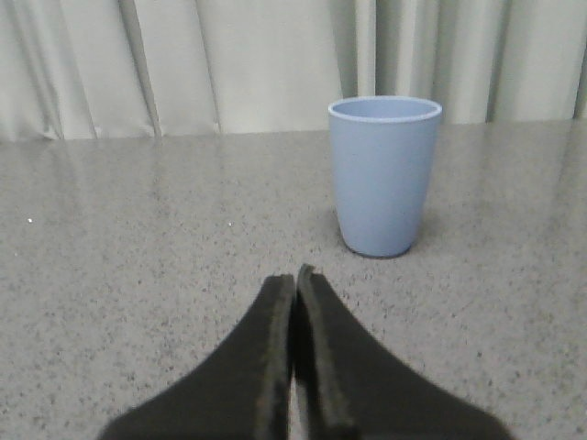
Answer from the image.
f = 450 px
Camera-to-spot at x=25, y=352 range? Answer: 0.254 metres
Out of the spot at x=154, y=313 and the spot at x=260, y=25, which one is the farther away? Answer: the spot at x=260, y=25
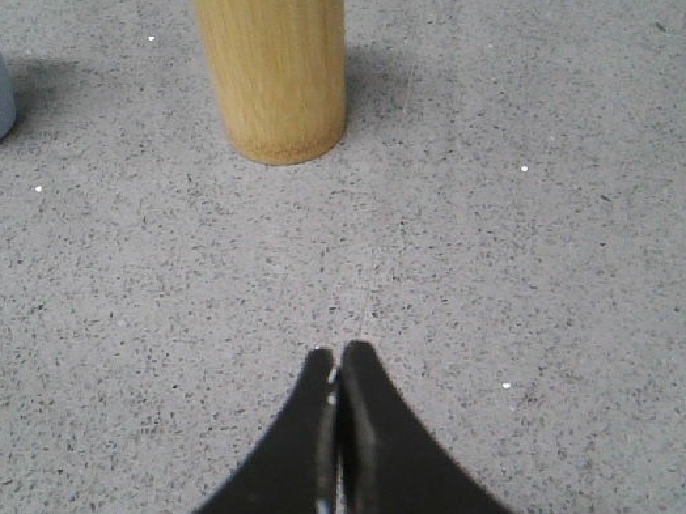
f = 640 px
Camera-to-spot at x=437, y=416 range? Answer: 0.303 metres
Out of the spot at x=76, y=98 and the spot at x=58, y=348, which one is the farther away? Answer: the spot at x=76, y=98
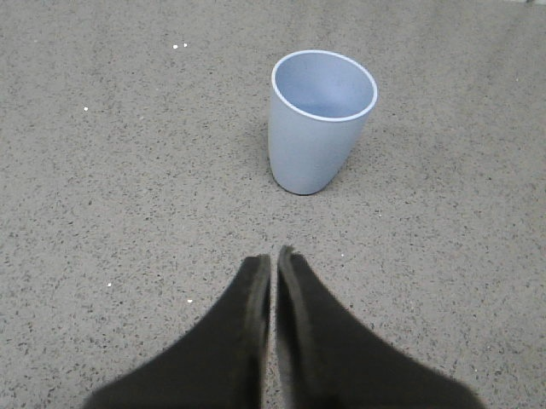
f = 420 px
Camera-to-spot at x=185, y=236 range? Answer: 0.332 metres
Out of the spot at x=56, y=130 and the spot at x=193, y=249, which one is the farther away? Answer: the spot at x=56, y=130
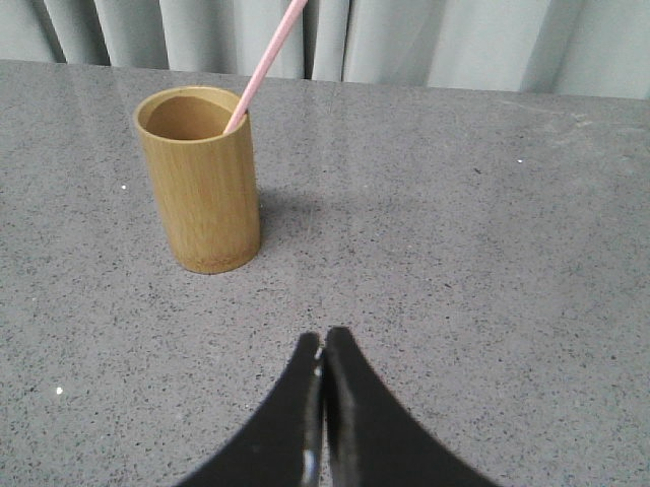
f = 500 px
Camera-to-spot at x=237, y=458 range? Answer: 0.067 metres
Out of the spot at x=517, y=283 and the spot at x=69, y=115, which one is the farther away? Answer: the spot at x=69, y=115
